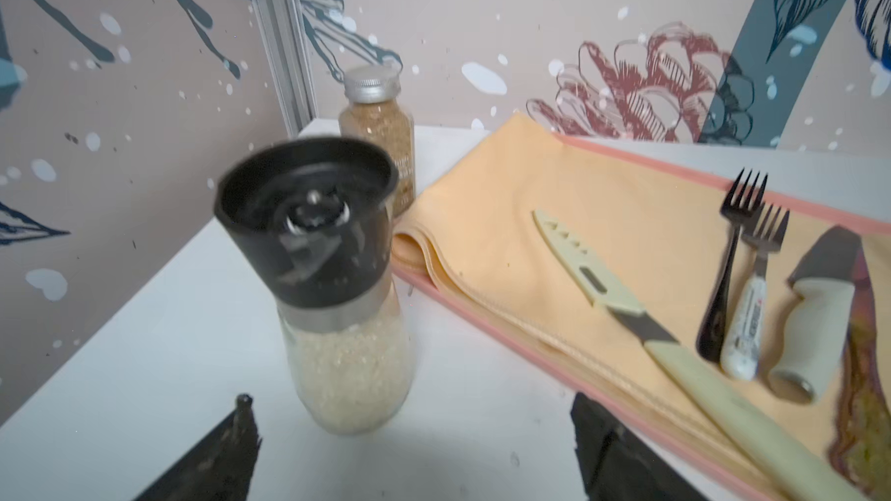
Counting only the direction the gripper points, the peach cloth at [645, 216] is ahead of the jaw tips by 19.6 centimeters.
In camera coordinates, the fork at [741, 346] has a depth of 18.4 centimeters.
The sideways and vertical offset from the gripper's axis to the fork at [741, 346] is 18.1 centimeters to the right and 5.0 centimeters down.
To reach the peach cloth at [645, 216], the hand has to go right.
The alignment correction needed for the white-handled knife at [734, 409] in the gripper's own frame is 15.3 centimeters to the right and 5.7 centimeters down.
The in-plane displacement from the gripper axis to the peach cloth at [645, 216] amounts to 19.8 centimeters to the right and 3.2 centimeters down.
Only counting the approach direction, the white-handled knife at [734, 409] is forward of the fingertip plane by 4.3 centimeters.
